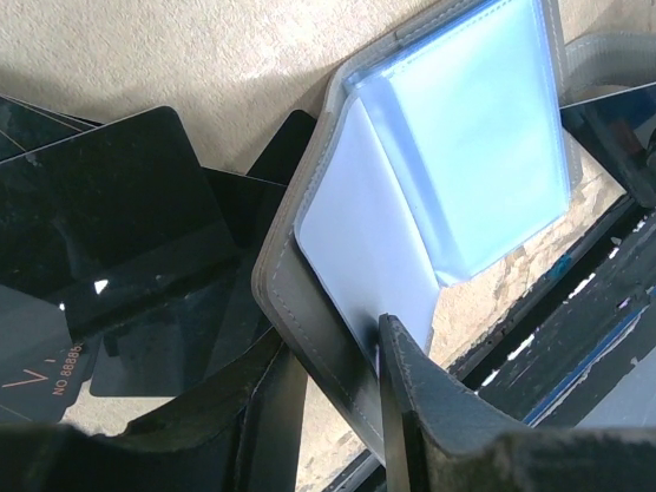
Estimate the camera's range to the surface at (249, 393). roughly 3.4 inches
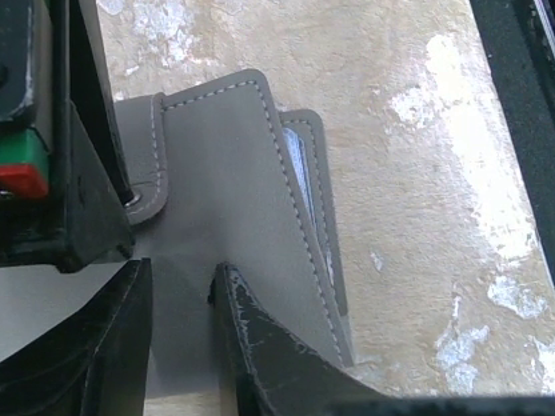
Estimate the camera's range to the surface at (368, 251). roughly 6.4 inches
